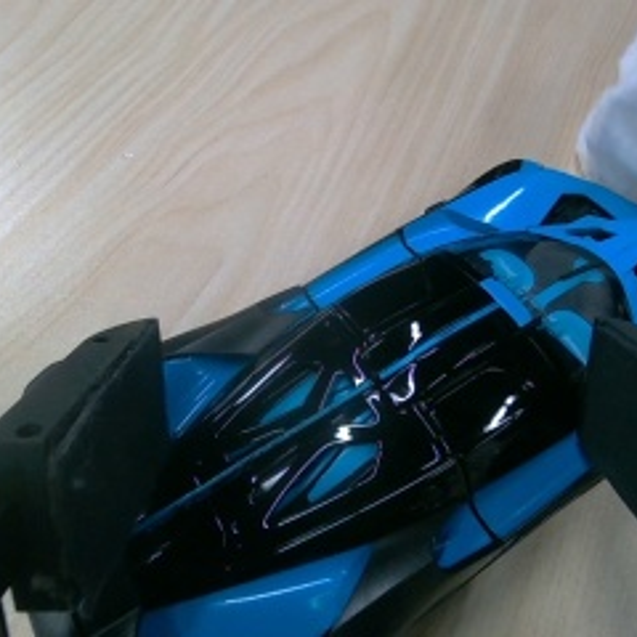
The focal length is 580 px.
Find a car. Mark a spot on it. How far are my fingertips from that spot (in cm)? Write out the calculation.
Where the fingertips would meet: pixel (368, 357), depth ≈ 11.4 cm
Car: pixel (375, 457), depth ≈ 9.6 cm
Ahead = object depth − fingertip depth = 9.6 − 11.4 = -1.8 cm
Right of the fingertips ≈ 0.0 cm
Down from the fingertips ≈ 1.6 cm
Distance = √(ahead² + right² + down²) = √((-1.8)² + 0.0² + 1.6²) = 2.4 cm
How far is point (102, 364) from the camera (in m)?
0.08
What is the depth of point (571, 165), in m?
0.17
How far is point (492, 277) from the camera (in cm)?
11.6
